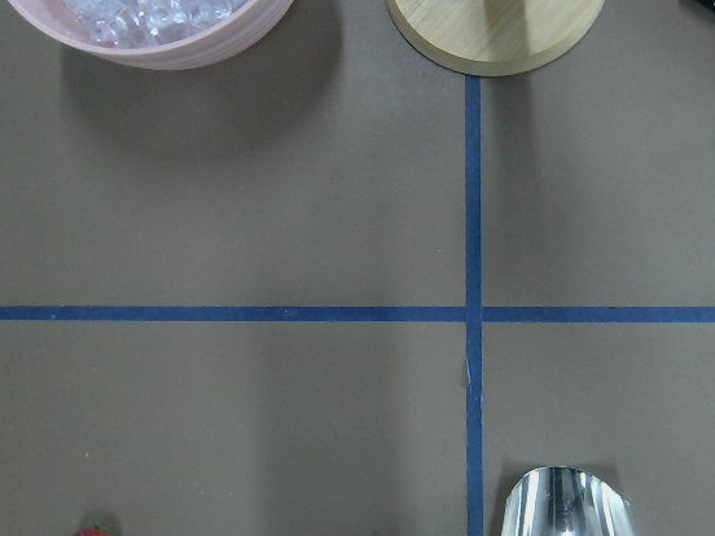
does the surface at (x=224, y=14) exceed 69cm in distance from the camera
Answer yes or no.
No.
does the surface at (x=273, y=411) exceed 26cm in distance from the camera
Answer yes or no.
Yes.
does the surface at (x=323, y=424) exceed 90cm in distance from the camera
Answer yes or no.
No.
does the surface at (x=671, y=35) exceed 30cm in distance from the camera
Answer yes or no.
Yes.
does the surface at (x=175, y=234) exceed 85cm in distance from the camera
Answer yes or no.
No.
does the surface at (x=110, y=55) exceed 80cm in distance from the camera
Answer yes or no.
No.
